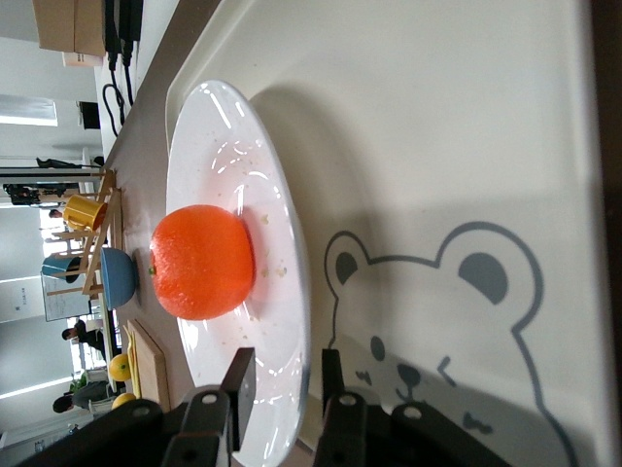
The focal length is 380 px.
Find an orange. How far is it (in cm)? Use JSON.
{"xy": [203, 263], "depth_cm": 22.8}
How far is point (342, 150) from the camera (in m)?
0.174
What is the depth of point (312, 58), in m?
0.186
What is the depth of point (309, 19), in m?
0.185
